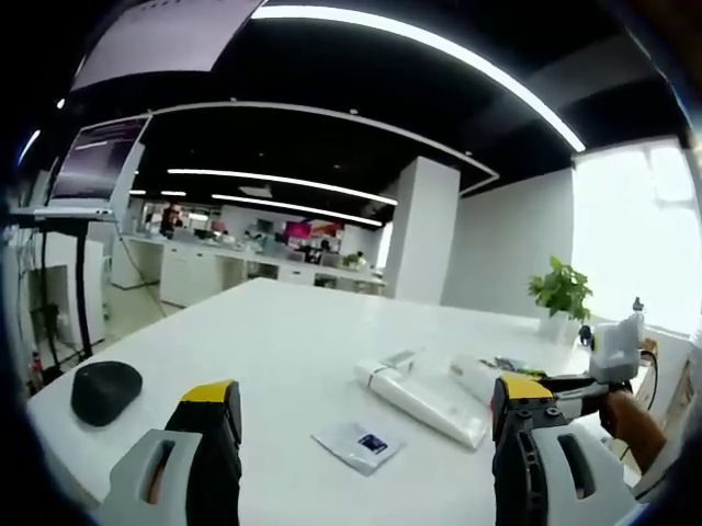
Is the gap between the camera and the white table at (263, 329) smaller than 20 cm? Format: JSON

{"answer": false}

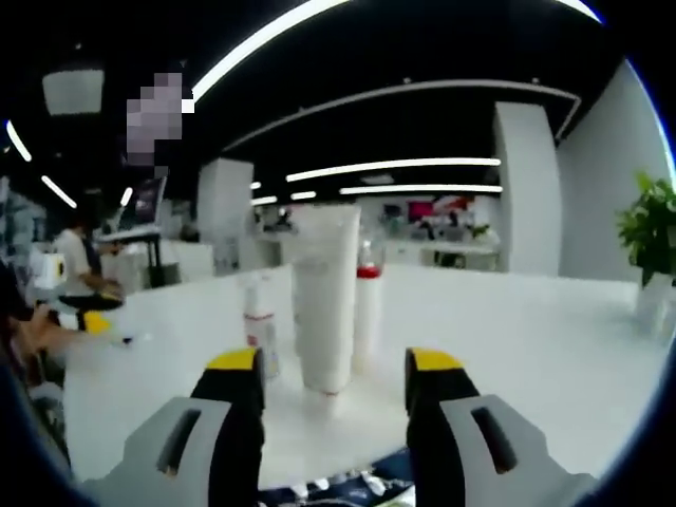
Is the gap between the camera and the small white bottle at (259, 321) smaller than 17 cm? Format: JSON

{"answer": false}

